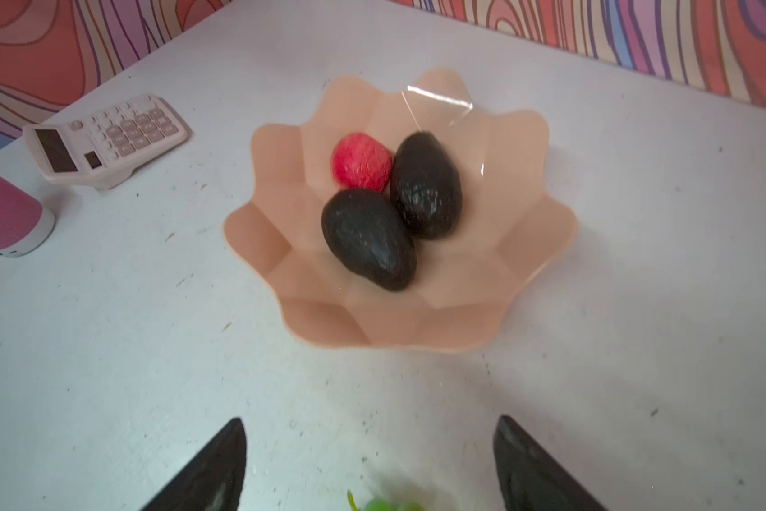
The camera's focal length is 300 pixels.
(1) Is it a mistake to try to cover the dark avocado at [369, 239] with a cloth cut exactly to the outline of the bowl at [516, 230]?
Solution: no
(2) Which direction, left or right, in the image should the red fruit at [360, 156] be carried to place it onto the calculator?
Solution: left
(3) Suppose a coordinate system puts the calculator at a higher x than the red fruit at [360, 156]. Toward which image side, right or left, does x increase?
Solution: left
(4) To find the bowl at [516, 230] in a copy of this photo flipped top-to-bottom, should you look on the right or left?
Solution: right
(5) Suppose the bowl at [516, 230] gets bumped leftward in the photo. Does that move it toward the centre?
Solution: yes
